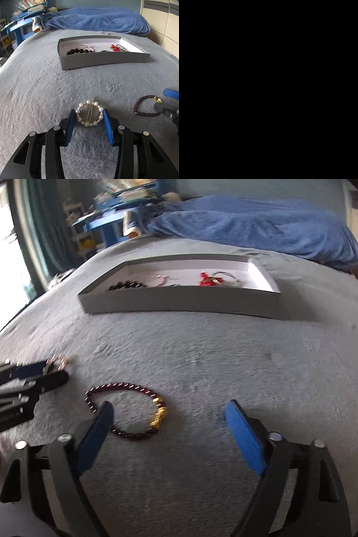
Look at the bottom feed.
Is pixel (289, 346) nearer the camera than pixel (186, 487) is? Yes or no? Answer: no
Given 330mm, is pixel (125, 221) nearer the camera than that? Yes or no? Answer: no
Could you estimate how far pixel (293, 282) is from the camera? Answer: 296mm
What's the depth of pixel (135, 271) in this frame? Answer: 360mm
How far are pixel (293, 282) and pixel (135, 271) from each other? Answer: 375mm
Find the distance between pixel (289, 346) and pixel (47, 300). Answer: 524mm
